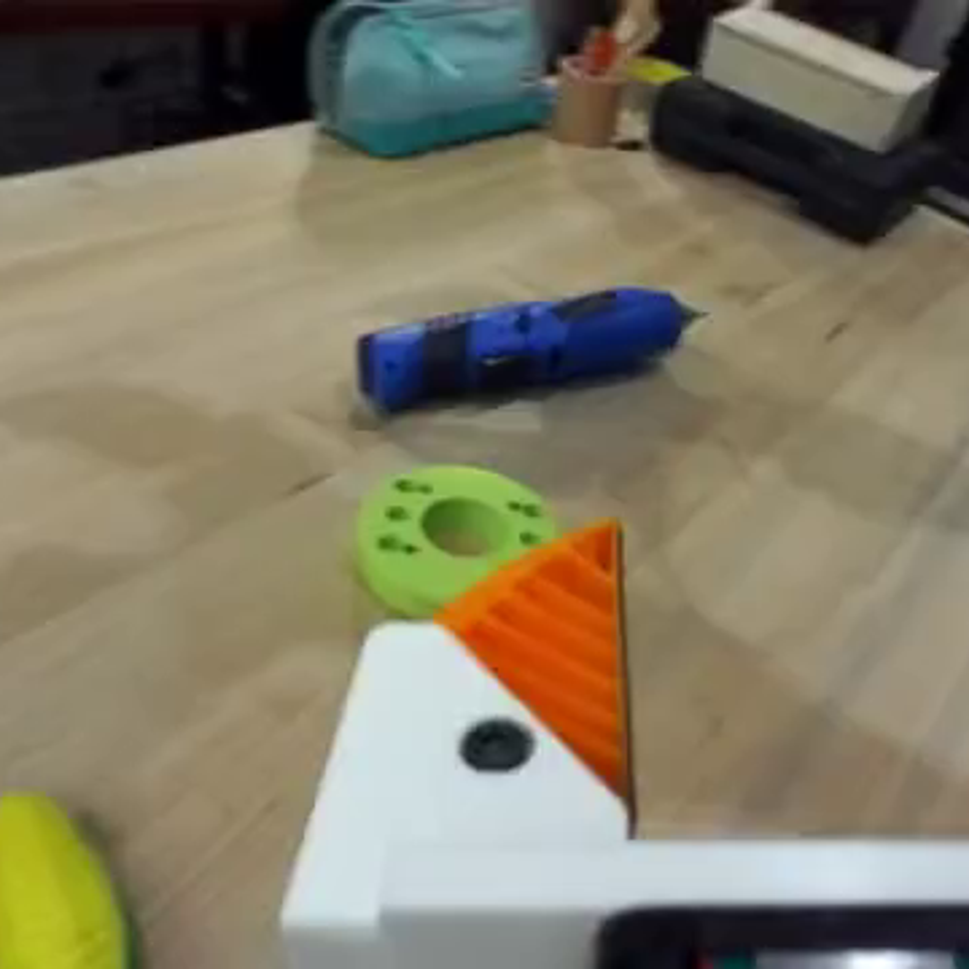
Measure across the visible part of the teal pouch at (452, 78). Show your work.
Real span ≈ 19.6 cm
Opposite edges: (310, 78), (539, 78)
Span in the image = 539 − 310 = 229 px
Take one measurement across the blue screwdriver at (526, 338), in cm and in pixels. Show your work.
Real span ≈ 4.7 cm
Opposite edges: (520, 301), (535, 386)
Span in the image = √((535 − 520)² + (386 − 301)²) = 86 px
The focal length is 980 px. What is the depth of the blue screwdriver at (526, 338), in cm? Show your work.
Depth = focal length × real span / span in the image = 980 × 4.7 / 86 = 53.6 cm
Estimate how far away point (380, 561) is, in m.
0.400
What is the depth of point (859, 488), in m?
0.557
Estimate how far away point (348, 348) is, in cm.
54.4
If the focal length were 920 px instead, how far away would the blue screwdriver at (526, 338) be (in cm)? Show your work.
Depth = focal length × real span / span in the image = 920 × 4.7 / 86 = 50.3 cm
